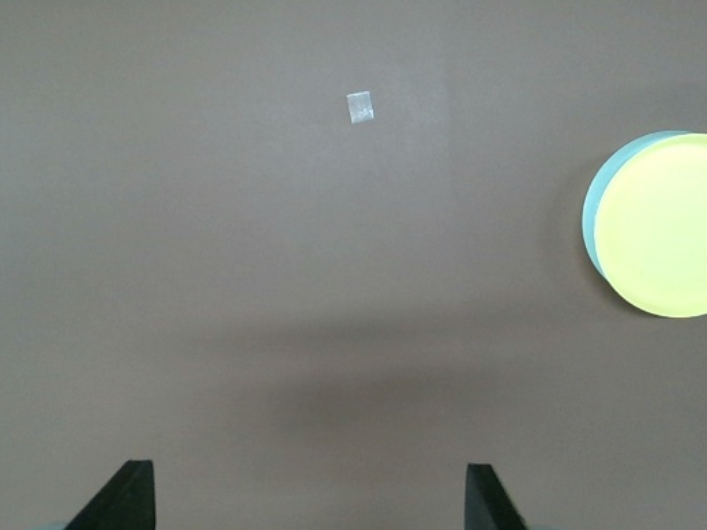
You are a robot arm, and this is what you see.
Judging by eye, pixel x=407, y=169 is 56 cm from the camera.
The vector from pixel x=230, y=81 to pixel x=202, y=45 has a length of 5 cm.
Pixel x=624, y=111 and pixel x=407, y=169 are 23 cm apart.
The z-distance from the camera to pixel x=230, y=81 is 56 cm.
In this image, the depth of pixel x=624, y=111 is roughly 55 cm.
From pixel x=190, y=188 to pixel x=451, y=284 it is 30 cm.
The z-distance from the camera to pixel x=451, y=284 is 58 cm.
